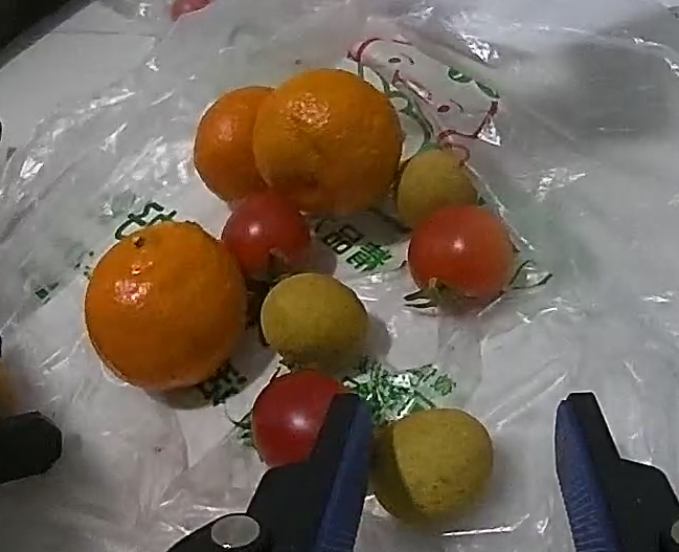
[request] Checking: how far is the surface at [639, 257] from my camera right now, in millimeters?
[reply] 163 millimeters
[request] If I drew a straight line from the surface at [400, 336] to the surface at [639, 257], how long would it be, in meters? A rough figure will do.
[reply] 0.07 meters
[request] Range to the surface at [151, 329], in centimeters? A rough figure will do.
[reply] 15 centimeters
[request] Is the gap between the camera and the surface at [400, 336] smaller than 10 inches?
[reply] yes
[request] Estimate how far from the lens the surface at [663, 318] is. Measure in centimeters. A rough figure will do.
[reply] 15 centimeters
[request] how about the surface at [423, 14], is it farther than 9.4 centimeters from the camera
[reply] yes
